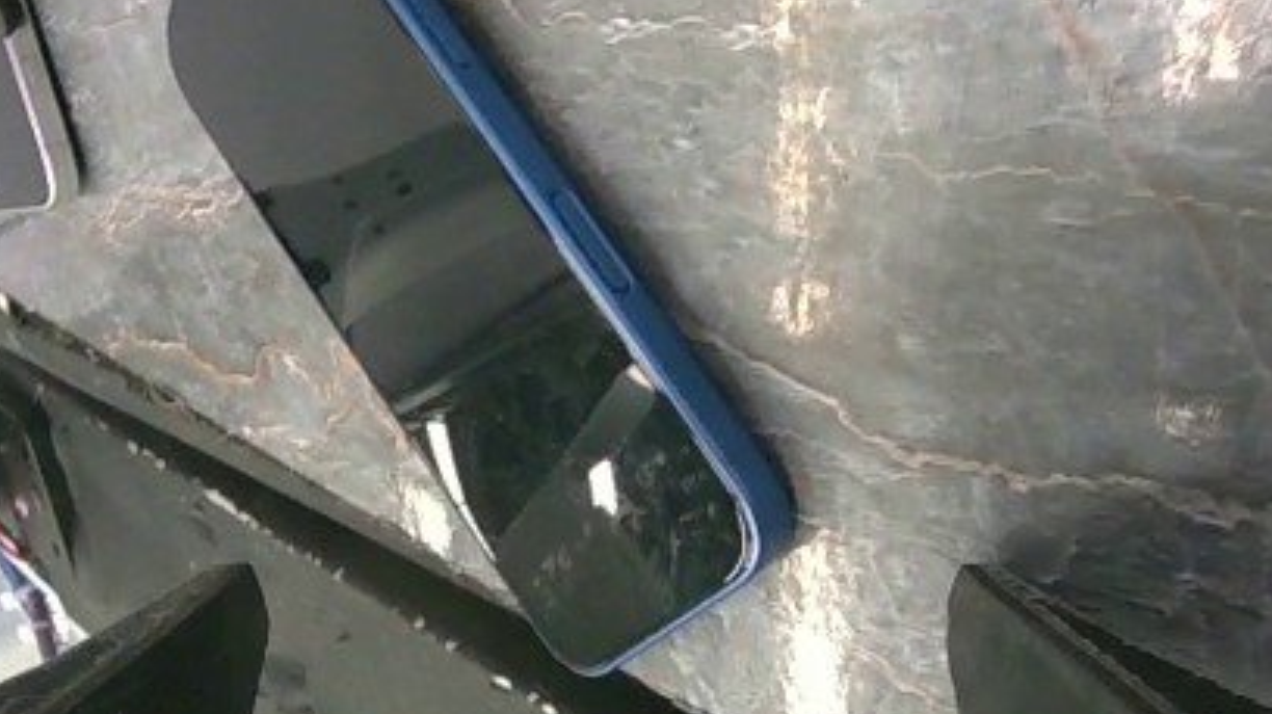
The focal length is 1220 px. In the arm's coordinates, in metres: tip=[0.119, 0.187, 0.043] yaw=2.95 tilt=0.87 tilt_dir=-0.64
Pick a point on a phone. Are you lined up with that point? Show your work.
Phone: at (621, 497)
Spot straight below the gripper: (743, 502)
Gap right in the picture: about -0.023 m
Gap up in the picture: about -0.009 m
Picture right, in the arm's axes = (cos(yaw), sin(yaw)) = (cos(2.95), sin(2.95)) = (-0.982, 0.190)
Picture up, in the arm's axes = (-sin(yaw), cos(yaw)) = (-0.190, -0.982)
Move = gap right * picture right + gap up * picture up = -0.023 * (-0.982, 0.190) + (-0.009) * (-0.190, -0.982) = (0.024, 0.004) m
Goal = tip + move = (0.119, 0.187) + (0.024, 0.004) = (0.143, 0.191) m
Distance to move = sqrt(0.024^2 + 0.004^2) = 0.024 m
Lined up (within 0.02 m)? 0.024 >= 0.02, so no
